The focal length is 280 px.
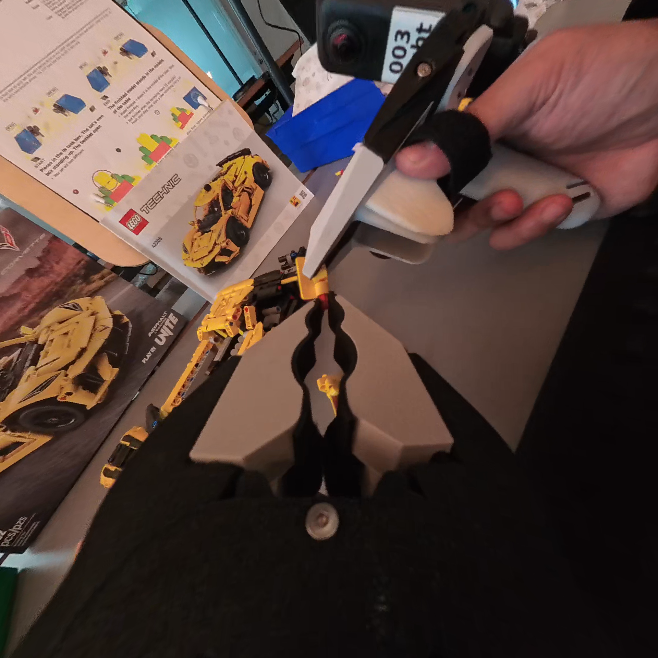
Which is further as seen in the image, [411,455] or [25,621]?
[25,621]

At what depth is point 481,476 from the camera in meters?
0.061

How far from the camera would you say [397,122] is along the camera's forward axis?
4.90 inches

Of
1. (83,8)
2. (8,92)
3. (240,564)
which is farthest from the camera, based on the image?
(83,8)

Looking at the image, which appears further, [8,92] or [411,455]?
[8,92]

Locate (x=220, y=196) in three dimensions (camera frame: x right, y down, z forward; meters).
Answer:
(-0.170, -0.208, 0.433)

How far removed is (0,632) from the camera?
0.296m

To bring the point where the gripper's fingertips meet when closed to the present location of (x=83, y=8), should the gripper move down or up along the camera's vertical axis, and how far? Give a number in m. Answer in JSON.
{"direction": "up", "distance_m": 0.446}

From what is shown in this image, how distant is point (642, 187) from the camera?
13.6cm

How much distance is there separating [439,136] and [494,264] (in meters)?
0.127

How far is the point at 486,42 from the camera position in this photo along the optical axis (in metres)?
0.134

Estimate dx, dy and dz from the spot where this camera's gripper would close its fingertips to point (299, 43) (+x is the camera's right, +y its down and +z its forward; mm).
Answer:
(-188, -1783, 1582)

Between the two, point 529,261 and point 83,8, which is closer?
point 529,261

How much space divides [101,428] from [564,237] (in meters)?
0.605

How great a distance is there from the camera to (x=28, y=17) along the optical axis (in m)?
0.376

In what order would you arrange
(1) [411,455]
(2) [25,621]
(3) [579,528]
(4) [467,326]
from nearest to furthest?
1. (1) [411,455]
2. (3) [579,528]
3. (4) [467,326]
4. (2) [25,621]

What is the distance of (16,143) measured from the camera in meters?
0.366

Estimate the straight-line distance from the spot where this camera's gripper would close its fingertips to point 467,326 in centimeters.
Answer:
11.0

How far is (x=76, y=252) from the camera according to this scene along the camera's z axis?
402mm

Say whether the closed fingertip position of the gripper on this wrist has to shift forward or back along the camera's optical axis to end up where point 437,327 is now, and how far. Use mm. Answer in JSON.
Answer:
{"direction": "forward", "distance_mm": 58}

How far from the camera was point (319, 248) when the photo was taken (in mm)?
138

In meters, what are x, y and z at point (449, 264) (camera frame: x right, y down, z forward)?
(0.104, -0.056, 0.238)

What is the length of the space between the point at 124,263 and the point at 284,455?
469mm

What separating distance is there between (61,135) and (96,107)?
2.54 inches

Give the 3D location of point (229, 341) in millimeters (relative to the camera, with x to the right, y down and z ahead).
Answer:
(-101, 13, 280)

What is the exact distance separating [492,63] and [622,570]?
0.765ft

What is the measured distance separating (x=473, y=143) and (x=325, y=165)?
0.533 meters
